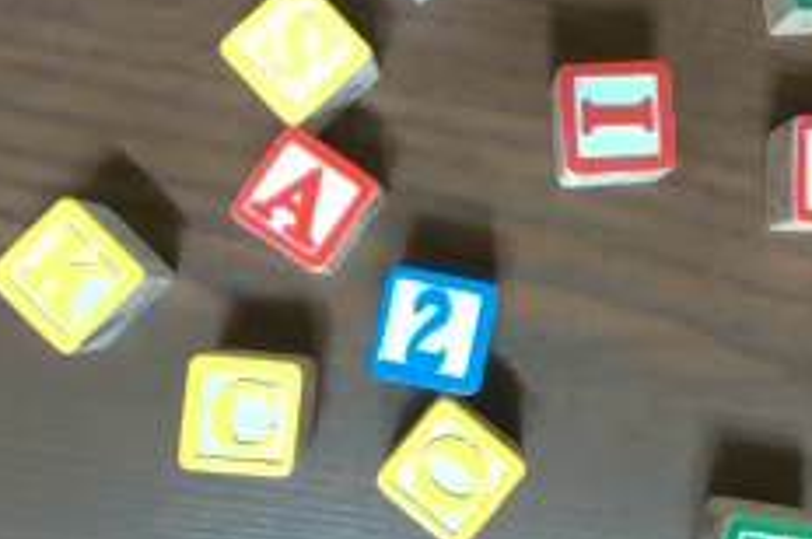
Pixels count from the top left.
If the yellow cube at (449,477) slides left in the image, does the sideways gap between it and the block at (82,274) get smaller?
Yes.

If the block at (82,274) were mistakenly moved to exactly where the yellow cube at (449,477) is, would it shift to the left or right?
Right.

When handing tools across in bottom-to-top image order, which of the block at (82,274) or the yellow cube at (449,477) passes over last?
The block.

